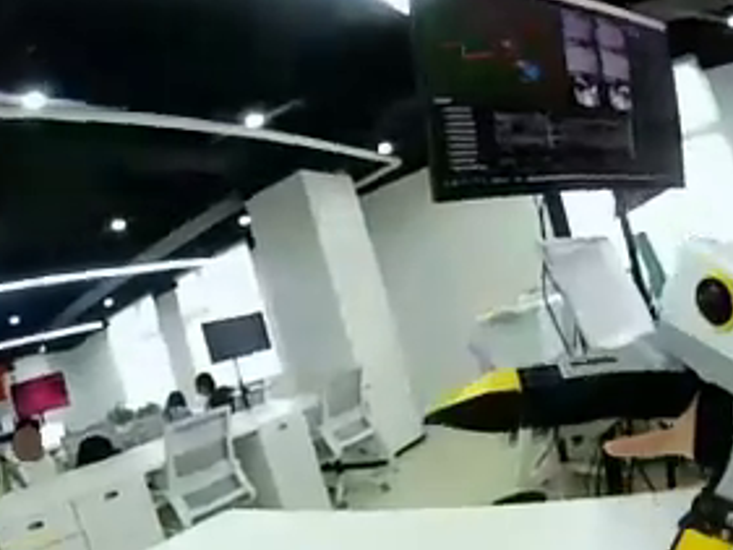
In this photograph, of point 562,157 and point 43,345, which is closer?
point 562,157

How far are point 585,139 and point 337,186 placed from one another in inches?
162.89

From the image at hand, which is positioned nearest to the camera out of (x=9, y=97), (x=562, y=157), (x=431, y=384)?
(x=562, y=157)

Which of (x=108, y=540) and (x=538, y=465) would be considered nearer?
(x=108, y=540)

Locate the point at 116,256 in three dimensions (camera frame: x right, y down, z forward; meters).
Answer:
(-2.620, -0.272, 5.404)

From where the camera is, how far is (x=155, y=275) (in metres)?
5.84

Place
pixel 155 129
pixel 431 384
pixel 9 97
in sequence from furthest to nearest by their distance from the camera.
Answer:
pixel 431 384, pixel 155 129, pixel 9 97

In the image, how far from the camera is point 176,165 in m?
4.12

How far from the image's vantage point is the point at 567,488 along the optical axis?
2.52 m

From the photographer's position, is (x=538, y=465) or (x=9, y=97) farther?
(x=538, y=465)

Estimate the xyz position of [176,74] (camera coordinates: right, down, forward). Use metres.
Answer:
(-1.072, -1.214, 2.941)

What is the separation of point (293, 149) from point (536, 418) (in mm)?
4484

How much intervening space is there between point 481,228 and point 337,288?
1550 mm

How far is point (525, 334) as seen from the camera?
2.37 metres

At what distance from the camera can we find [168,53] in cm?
273.7

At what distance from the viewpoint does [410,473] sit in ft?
11.67

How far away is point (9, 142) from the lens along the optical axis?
9.380 ft

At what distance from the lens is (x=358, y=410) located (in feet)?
12.41

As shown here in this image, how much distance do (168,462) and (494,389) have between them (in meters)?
2.58

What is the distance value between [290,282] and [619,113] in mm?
3936

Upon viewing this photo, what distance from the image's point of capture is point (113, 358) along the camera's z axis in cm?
569.8

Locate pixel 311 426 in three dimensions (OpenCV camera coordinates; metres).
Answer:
(-0.356, 0.985, 3.489)

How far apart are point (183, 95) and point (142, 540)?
255.7 centimetres
